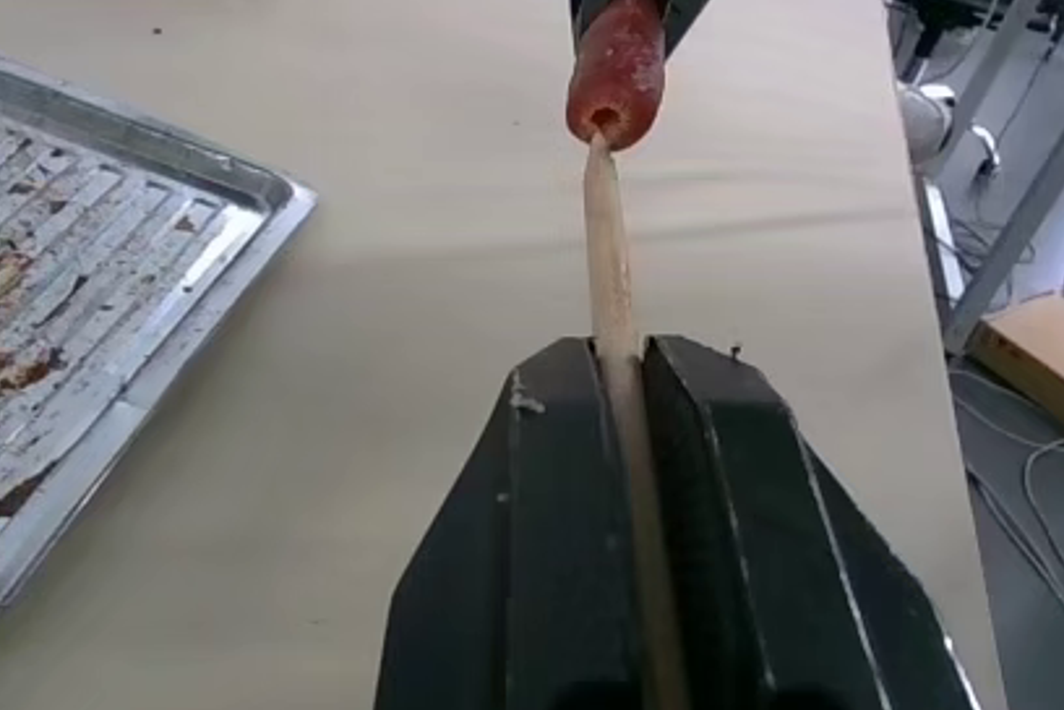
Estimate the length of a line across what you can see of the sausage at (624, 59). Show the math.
Actual span ≈ 1.5 cm
Edges: (580, 49), (664, 69)
Span in pixels = sqrt((664 - 580)^2 + (69 - 49)^2) = 86 px
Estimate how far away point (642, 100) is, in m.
0.16
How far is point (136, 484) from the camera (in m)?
0.19
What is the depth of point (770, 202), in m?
0.36
